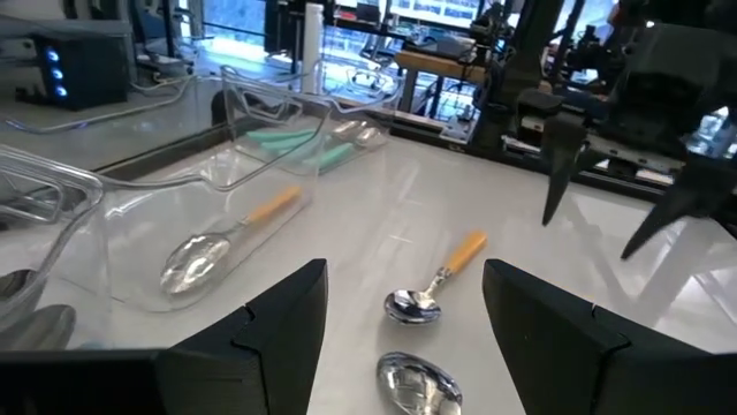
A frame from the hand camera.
distance from the binned orange spoon near (x=225, y=235) to the point at (x=218, y=29) in mm? 4717 millimeters
distance from the point at (x=593, y=114) to the point at (x=556, y=166) in mm? 47 millimeters
distance from the point at (x=431, y=284) to the point at (x=647, y=332) in mm? 272 millimeters
distance from the point at (x=427, y=173) to the point at (x=121, y=219) in mm? 385 millimeters
the camera and the binned orange spoon near (x=225, y=235) less than 800 millimeters apart? Yes
Tell me whether the point at (x=593, y=114) is closer to the camera than the point at (x=431, y=284). Yes
From where this photo was taken, how far away is the point at (x=556, y=166) in mm? 285 millimeters
What depth does the camera see the point at (x=427, y=173) at in mm? 555 millimeters
